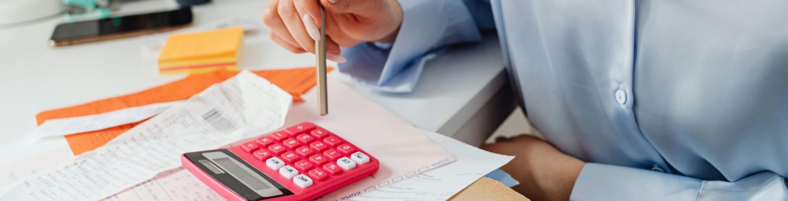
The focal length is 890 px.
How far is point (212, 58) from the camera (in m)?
0.782
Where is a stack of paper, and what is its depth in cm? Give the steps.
Pixel: (201, 51)
Edges: (158, 61), (240, 43)
Size in the image = √((240 - 158)² + (61 - 43)²) = 84 px
True size ≈ 7.4 cm
Distance = focal length · true size / size in the image = 890 · 7.4 / 84 = 78.4 cm
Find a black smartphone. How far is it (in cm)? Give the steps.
Pixel: (120, 27)
Edges: (50, 38), (191, 16)
Size in the image = √((191 - 50)² + (38 - 16)²) = 143 px
True size ≈ 14.3 cm
Distance = focal length · true size / size in the image = 890 · 14.3 / 143 = 89.0 cm
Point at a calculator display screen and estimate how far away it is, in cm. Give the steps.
Pixel: (240, 173)
Edges: (213, 159), (270, 188)
Size in the image = √((270 - 213)² + (188 - 159)²) = 64 px
True size ≈ 4.1 cm
Distance = focal length · true size / size in the image = 890 · 4.1 / 64 = 57.0 cm
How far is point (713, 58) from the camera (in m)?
0.610
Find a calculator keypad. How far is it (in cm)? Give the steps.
Pixel: (306, 153)
Edges: (241, 146), (369, 161)
Size in the image = √((369 - 241)² + (161 - 146)²) = 129 px
True size ≈ 8.5 cm
Distance = focal length · true size / size in the image = 890 · 8.5 / 129 = 58.6 cm
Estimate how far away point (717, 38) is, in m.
0.607
